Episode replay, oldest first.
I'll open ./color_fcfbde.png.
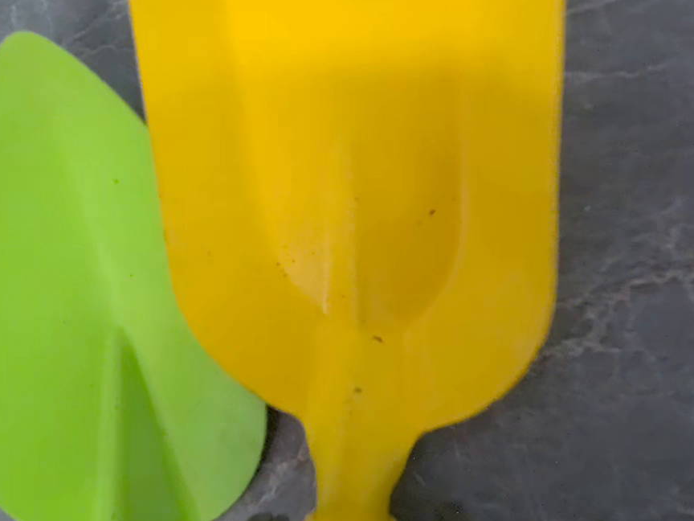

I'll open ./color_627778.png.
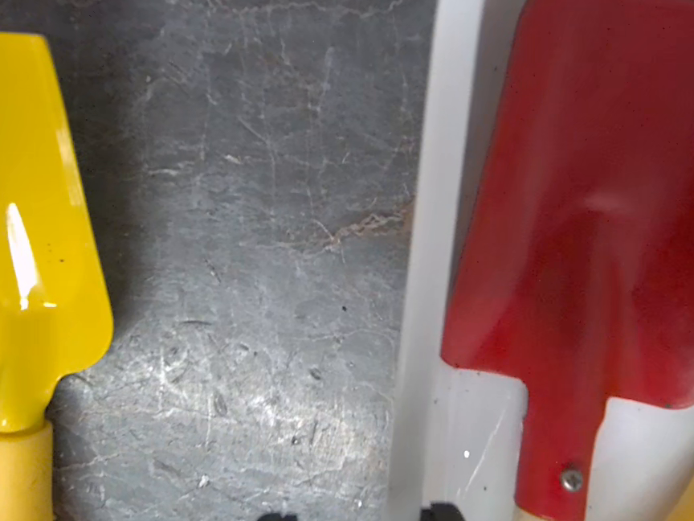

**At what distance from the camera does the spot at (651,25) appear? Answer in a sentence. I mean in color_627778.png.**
The distance between the lens and the spot at (651,25) is 11.5 centimetres.

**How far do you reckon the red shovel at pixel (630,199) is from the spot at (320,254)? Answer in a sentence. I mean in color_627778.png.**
Going straight from the red shovel at pixel (630,199) to the spot at (320,254) covers 7.9 centimetres.

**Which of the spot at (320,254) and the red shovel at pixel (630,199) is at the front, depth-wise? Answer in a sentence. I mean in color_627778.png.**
For the spot at (320,254) versus the red shovel at pixel (630,199), closer to the camera is the red shovel at pixel (630,199).

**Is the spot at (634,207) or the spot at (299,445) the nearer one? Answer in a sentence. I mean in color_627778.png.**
The spot at (634,207) and the spot at (299,445) differ in depth, and the closer of them is the spot at (634,207).

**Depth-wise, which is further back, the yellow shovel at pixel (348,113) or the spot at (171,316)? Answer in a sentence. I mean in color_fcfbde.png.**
From the camera's viewpoint, the farther of the yellow shovel at pixel (348,113) and the spot at (171,316) is the spot at (171,316).

